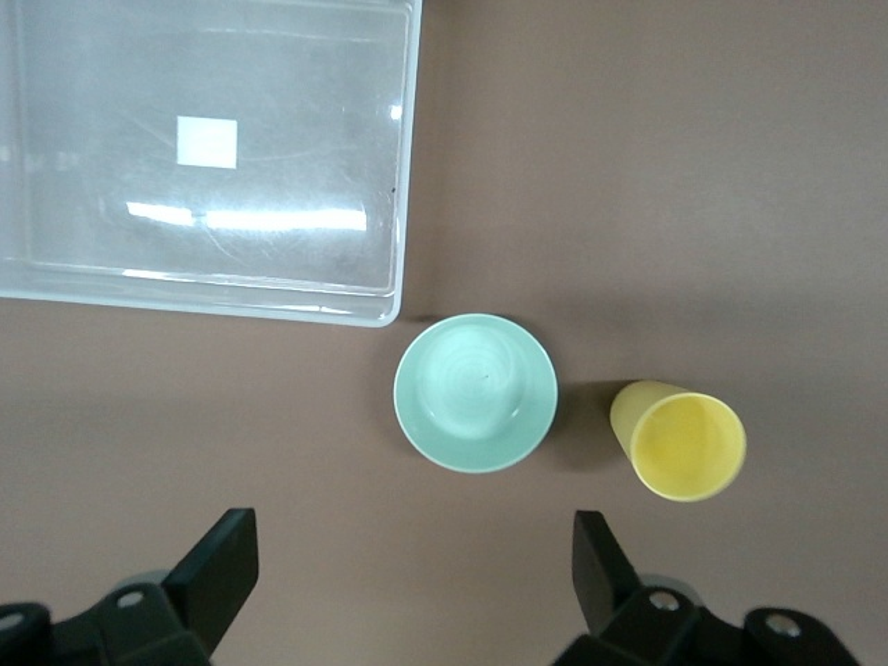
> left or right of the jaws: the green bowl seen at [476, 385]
Right
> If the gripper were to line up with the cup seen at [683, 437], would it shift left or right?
Right
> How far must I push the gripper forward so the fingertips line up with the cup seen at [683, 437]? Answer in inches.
Around 10.0in
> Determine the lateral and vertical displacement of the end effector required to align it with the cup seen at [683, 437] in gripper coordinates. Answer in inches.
Right: 7.6in, then down: 1.5in
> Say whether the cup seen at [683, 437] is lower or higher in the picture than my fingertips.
Higher
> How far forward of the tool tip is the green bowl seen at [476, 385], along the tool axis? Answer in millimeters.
Around 274mm
